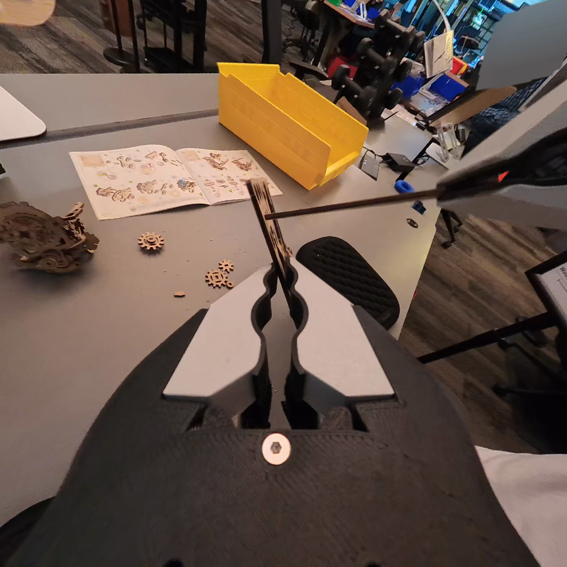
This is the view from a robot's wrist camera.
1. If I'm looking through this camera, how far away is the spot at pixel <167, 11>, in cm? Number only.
167.5
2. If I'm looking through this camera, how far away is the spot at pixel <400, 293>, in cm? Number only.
43.5
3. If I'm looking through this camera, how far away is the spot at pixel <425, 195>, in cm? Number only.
10.5
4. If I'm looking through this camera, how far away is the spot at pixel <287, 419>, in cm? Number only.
25.3
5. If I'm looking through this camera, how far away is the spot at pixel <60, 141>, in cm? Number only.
35.0
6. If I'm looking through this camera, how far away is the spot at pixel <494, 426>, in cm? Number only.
124.3
